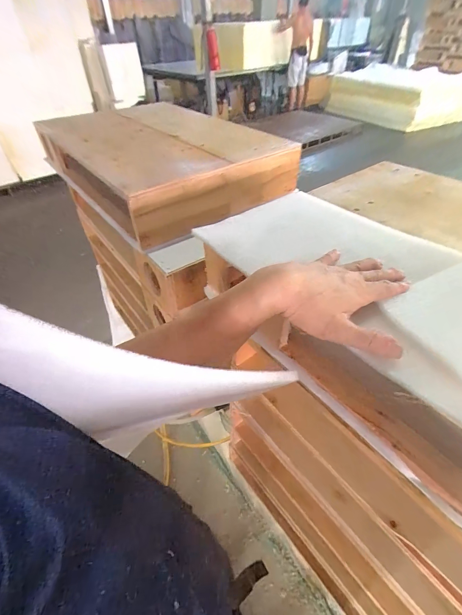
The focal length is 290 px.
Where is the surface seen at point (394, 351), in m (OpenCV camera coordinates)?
(0.137, 0.037, 0.247)

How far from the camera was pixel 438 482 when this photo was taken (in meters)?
0.285

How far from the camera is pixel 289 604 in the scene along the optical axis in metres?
0.956

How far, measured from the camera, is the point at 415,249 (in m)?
0.361

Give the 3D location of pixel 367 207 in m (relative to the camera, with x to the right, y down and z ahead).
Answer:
(0.220, -0.161, 0.475)

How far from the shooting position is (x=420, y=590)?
0.419 metres

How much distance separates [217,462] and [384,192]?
3.984 feet

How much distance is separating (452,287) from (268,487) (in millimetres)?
650

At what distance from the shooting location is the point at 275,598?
38.22 inches

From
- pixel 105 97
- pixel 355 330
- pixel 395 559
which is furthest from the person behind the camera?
pixel 105 97

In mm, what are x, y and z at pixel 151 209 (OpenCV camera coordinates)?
(-161, -199, 597)

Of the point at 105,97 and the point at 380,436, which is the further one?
the point at 105,97

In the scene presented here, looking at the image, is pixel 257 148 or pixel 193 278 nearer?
pixel 193 278

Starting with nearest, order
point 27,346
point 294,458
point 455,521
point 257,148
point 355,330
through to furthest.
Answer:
point 27,346 < point 355,330 < point 455,521 < point 294,458 < point 257,148

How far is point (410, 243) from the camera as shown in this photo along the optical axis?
0.370 m

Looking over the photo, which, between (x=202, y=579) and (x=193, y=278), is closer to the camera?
(x=202, y=579)

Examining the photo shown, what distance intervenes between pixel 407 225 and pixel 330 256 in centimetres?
17.6

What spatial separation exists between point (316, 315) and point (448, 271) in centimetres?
18.3

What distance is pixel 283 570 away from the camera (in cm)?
101.0

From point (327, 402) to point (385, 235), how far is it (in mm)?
231

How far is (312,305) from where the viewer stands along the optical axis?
0.812 ft

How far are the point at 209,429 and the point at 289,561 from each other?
539 mm

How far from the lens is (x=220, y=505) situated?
120.2 centimetres
